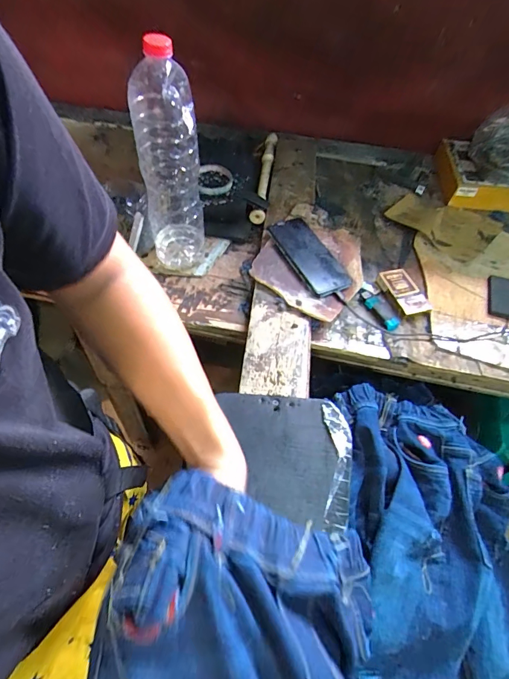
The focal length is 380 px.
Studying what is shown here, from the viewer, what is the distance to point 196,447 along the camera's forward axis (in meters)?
0.375

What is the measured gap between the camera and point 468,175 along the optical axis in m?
0.824

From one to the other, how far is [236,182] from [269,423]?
20.44 inches

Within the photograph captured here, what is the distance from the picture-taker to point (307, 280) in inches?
24.45

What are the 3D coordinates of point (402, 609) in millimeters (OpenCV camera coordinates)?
(186, 339, 479)

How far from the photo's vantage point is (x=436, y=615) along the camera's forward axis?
0.486 meters

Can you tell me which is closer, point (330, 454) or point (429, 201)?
point (330, 454)

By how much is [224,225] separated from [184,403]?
456mm

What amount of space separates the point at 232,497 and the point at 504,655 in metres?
0.592

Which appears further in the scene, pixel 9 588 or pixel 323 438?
pixel 323 438

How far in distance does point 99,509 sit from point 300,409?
0.258 meters

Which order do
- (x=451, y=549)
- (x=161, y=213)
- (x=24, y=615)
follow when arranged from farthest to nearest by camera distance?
1. (x=161, y=213)
2. (x=451, y=549)
3. (x=24, y=615)

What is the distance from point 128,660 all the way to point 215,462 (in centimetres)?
15.8

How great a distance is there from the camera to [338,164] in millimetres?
890

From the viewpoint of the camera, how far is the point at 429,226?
0.773 metres

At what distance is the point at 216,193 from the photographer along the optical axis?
0.757 metres

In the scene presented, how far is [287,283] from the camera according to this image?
0.618m

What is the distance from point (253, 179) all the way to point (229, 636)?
76.6 centimetres

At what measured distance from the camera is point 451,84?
835 mm

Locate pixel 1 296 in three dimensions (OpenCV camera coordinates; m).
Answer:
(-0.136, -0.023, 0.206)

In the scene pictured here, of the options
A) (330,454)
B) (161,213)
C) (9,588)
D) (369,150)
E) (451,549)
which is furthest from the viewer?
(369,150)

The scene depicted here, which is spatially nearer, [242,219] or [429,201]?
[242,219]

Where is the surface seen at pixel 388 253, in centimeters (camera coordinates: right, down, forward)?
(25.9, -16.7, 74.1)
